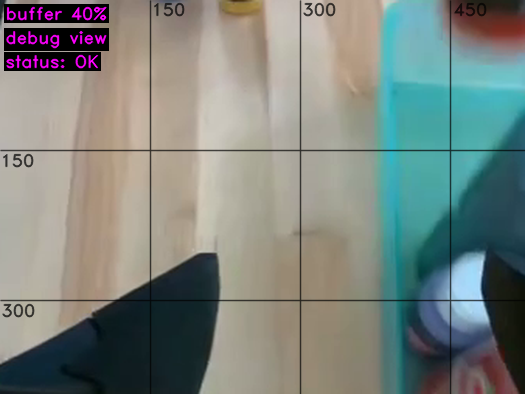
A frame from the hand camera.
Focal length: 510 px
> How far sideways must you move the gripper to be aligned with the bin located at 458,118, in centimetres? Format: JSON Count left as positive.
{"left_cm": -8.5}
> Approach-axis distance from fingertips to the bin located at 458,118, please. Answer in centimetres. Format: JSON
{"result_cm": 24.0}
